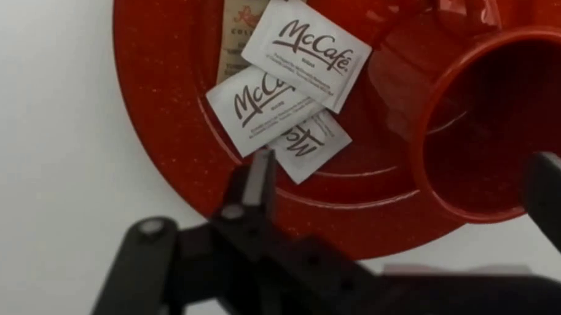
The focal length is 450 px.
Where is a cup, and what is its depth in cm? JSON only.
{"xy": [490, 91], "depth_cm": 26.5}
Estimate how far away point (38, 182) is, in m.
0.250
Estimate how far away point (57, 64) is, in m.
0.232
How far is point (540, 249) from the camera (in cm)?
33.4
